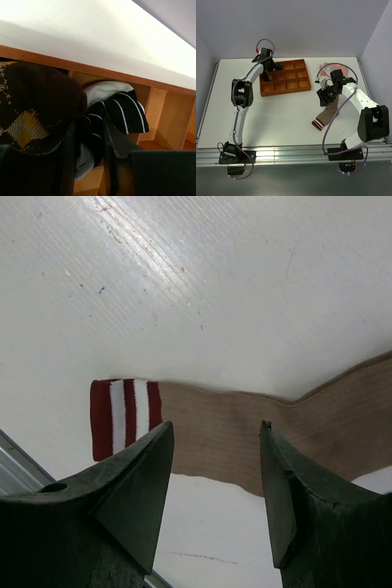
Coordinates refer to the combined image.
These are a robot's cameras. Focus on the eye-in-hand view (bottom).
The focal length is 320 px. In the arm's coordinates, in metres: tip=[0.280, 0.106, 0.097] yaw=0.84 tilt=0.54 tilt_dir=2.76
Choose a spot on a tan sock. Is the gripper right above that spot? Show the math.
Tan sock: at (367, 408)
Spot straight below the gripper: (246, 372)
Error right in the image: about 0.084 m
Error up in the image: about -0.019 m
Image right, in the arm's axes = (cos(yaw), sin(yaw)) = (cos(0.84), sin(0.84)) = (0.667, 0.745)
Image up, in the arm's axes = (-sin(yaw), cos(yaw)) = (-0.745, 0.667)
Move = error right * image right + error up * image up = 0.084 * (0.667, 0.745) + (-0.019) * (-0.745, 0.667) = (0.070, 0.050) m
Goal = tip + move = (0.280, 0.106) + (0.070, 0.050) = (0.350, 0.156) m
Distance to move = sqrt(0.070^2 + 0.050^2) = 0.086 m
Lined up (within 0.02 m)? 0.086 >= 0.02, so no
